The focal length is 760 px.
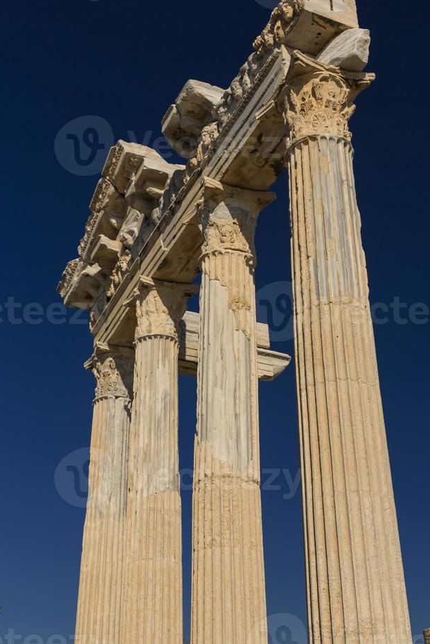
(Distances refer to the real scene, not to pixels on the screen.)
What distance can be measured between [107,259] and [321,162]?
13382mm

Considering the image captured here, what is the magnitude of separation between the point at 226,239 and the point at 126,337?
28.9 ft

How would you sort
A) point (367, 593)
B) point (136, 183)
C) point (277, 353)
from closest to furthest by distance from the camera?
point (367, 593), point (136, 183), point (277, 353)

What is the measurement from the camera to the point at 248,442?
15.8 m

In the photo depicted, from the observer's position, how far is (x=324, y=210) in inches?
514

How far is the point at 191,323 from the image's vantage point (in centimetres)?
2755

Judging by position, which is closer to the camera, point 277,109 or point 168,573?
point 277,109

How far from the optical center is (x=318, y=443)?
37.6ft

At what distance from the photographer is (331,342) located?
11999 millimetres

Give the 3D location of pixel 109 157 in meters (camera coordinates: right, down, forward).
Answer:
(-3.28, -5.11, 23.75)

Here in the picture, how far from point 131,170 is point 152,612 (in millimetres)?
12553

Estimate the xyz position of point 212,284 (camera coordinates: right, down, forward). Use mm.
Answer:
(-48, -838, 17281)

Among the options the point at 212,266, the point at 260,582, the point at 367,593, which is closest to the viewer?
the point at 367,593

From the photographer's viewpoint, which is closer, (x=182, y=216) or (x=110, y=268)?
(x=182, y=216)

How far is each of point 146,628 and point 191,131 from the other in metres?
12.4

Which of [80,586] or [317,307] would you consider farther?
[80,586]

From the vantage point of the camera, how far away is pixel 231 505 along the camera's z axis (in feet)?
50.0

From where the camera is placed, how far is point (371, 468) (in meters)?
10.9

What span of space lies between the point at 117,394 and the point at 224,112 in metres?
10.8

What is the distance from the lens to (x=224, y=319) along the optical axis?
1687 centimetres

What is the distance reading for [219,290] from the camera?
17.2 meters

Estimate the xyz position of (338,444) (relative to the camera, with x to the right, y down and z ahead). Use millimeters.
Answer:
(1805, 1795, 11211)

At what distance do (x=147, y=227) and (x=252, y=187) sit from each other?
5214 millimetres
